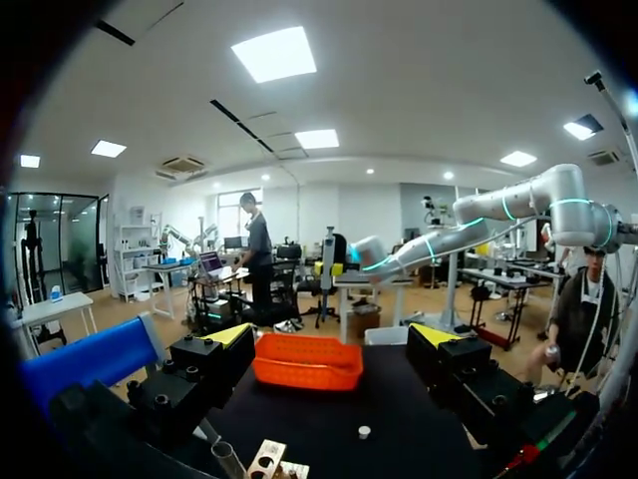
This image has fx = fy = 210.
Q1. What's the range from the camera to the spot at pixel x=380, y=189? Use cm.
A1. 516 centimeters

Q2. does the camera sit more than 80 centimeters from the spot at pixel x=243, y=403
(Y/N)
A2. N

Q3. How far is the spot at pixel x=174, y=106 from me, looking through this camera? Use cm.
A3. 143 centimeters

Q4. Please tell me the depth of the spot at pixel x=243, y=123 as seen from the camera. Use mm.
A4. 2216 millimeters

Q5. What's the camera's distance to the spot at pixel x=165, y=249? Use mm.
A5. 2278 millimeters

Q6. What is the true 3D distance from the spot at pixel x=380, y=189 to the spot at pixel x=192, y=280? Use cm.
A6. 470 centimeters

